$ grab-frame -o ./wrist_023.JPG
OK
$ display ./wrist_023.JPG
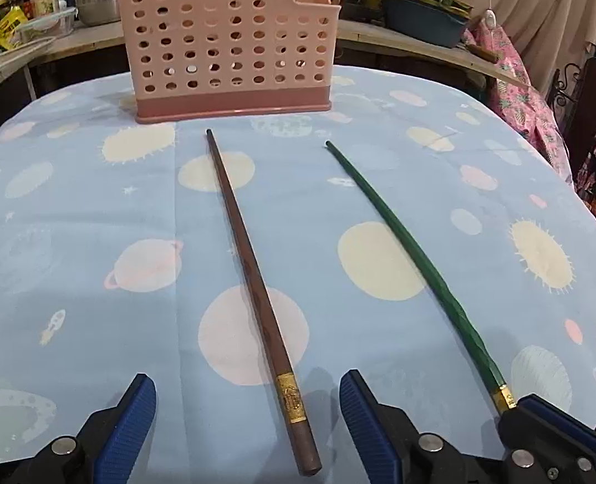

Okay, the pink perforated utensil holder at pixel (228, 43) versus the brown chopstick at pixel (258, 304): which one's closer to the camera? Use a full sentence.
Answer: When the pink perforated utensil holder at pixel (228, 43) and the brown chopstick at pixel (258, 304) are compared by distance to the camera, the closer is the brown chopstick.
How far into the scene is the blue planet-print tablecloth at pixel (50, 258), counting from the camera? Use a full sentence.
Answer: The blue planet-print tablecloth at pixel (50, 258) has a depth from the camera of 155 millimetres.
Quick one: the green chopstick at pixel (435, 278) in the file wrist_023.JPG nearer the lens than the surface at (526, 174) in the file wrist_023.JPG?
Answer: Yes
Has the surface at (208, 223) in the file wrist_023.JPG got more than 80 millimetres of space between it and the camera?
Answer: Yes
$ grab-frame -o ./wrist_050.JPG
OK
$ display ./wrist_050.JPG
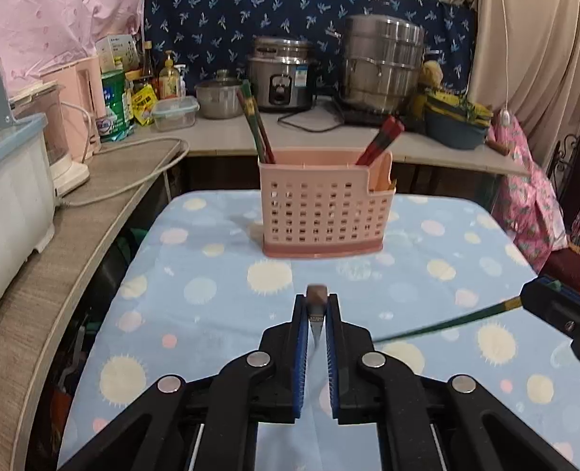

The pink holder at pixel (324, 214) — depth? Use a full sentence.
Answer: The distance between the lens and the pink holder at pixel (324, 214) is 390 millimetres.
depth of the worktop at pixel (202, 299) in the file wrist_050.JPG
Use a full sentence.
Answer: The range from the camera to the worktop at pixel (202, 299) in the file wrist_050.JPG is 364 millimetres.
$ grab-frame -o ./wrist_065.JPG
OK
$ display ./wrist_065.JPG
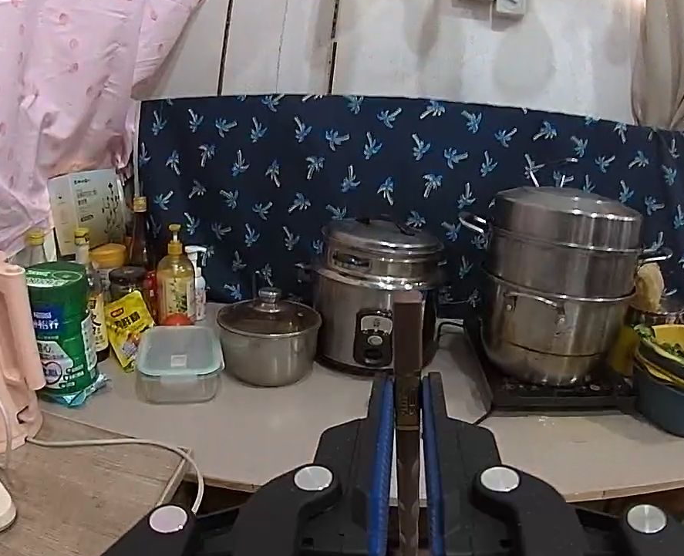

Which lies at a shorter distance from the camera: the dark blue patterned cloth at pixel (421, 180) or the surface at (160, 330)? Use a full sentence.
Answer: Out of the dark blue patterned cloth at pixel (421, 180) and the surface at (160, 330), closest to the camera is the surface at (160, 330).
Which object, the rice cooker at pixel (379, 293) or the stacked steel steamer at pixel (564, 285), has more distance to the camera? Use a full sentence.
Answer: Of the rice cooker at pixel (379, 293) and the stacked steel steamer at pixel (564, 285), the one farther from the camera is the rice cooker.
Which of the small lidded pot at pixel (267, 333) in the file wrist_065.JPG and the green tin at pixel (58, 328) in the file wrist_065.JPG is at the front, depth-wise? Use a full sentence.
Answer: When the small lidded pot at pixel (267, 333) in the file wrist_065.JPG and the green tin at pixel (58, 328) in the file wrist_065.JPG are compared by distance to the camera, the closer is the green tin.
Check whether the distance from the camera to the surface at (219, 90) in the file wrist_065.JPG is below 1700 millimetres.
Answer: Yes
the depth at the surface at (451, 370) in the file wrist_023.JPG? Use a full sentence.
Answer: The camera is separated from the surface at (451, 370) in the file wrist_023.JPG by 138 millimetres.
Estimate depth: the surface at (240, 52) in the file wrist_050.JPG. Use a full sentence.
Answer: The depth of the surface at (240, 52) in the file wrist_050.JPG is 1034 millimetres.
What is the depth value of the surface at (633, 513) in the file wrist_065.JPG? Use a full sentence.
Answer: The scene depth at the surface at (633, 513) in the file wrist_065.JPG is 60 millimetres.
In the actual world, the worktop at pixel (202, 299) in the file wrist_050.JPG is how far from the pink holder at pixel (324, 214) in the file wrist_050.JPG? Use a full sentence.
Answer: The worktop at pixel (202, 299) in the file wrist_050.JPG and the pink holder at pixel (324, 214) in the file wrist_050.JPG sit about 198 millimetres from each other.
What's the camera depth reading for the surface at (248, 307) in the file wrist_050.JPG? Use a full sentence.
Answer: The depth of the surface at (248, 307) in the file wrist_050.JPG is 357 millimetres.
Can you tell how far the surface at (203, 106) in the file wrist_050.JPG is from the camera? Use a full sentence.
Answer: The scene depth at the surface at (203, 106) in the file wrist_050.JPG is 851 millimetres.
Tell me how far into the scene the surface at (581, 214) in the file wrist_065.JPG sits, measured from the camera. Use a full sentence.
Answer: The range from the camera to the surface at (581, 214) in the file wrist_065.JPG is 658 millimetres.
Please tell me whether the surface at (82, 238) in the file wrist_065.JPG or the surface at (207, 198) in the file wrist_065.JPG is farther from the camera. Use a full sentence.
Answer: Out of the surface at (82, 238) in the file wrist_065.JPG and the surface at (207, 198) in the file wrist_065.JPG, the one further from the camera is the surface at (207, 198) in the file wrist_065.JPG.
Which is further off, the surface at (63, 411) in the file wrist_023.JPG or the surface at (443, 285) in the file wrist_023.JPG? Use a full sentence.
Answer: Between the surface at (443, 285) in the file wrist_023.JPG and the surface at (63, 411) in the file wrist_023.JPG, the one that lies farther from the camera is the surface at (443, 285) in the file wrist_023.JPG.
